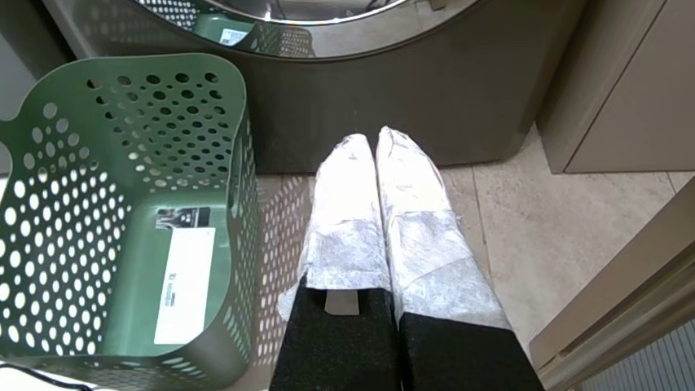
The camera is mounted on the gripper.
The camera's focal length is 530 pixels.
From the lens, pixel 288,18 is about 596 mm away.
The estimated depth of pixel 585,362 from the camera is 555 mm.
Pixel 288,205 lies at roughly 905 mm from the camera.
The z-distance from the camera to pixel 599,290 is 553 mm.
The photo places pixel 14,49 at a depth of 692 mm.
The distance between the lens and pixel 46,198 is 659 mm.
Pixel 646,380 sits 493 mm from the camera.
